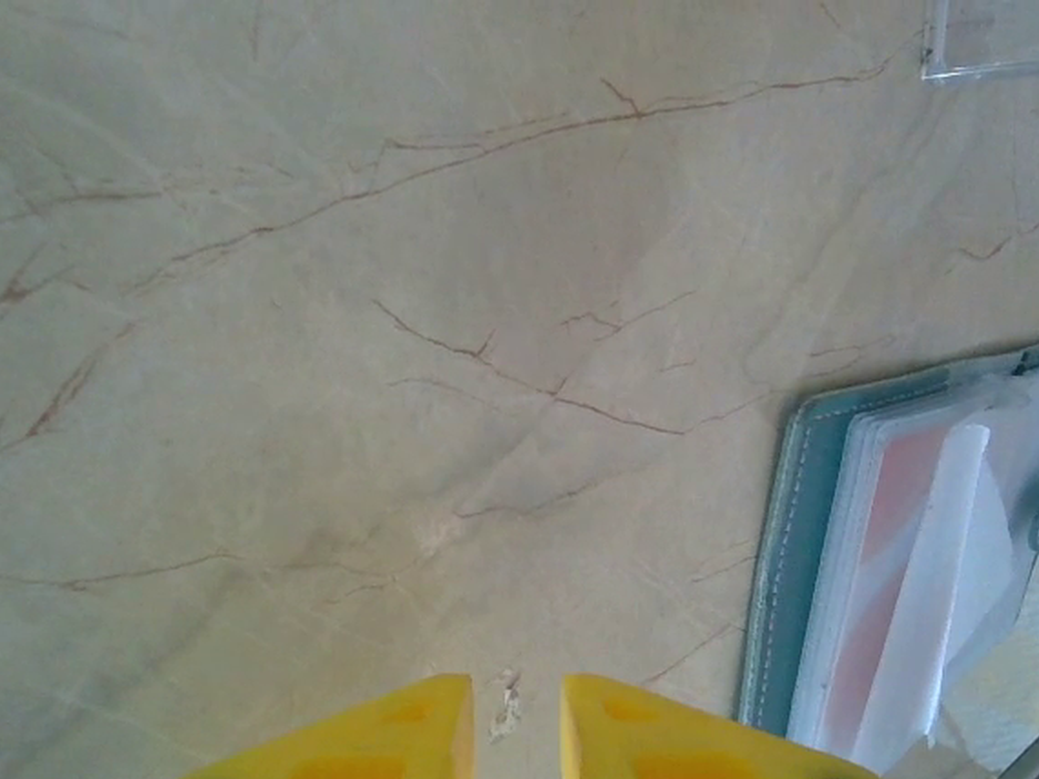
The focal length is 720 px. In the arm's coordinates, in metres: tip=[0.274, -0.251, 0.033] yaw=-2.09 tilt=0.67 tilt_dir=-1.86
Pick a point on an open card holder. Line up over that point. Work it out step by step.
Open card holder: pixel (932, 548)
Where the gripper would land: (452, 656)
Gap right in the image ~ 0.119 m
Gap up in the image ~ -0.013 m (as if seen from straight overhead; perspective puts the point's pixel above the landing spot)
Image right, in the arm's axes = (cos(yaw), sin(yaw)) = (cos(-2.09), sin(-2.09)) = (-0.496, -0.868)
Image up, in the arm's axes = (-sin(yaw), cos(yaw)) = (0.868, -0.496)
Move = gap right * image right + gap up * image up = 0.119 * (-0.496, -0.868) + (-0.013) * (0.868, -0.496) = (-0.070, -0.097) m
Target = tip + move = (0.274, -0.251) + (-0.070, -0.097) = (0.204, -0.348) m
Distance to move = sqrt((-0.070)**2 + (-0.097)**2) = 0.120 m
Lined up before moving (within 0.02 m)? 0.120 >= 0.02, so no
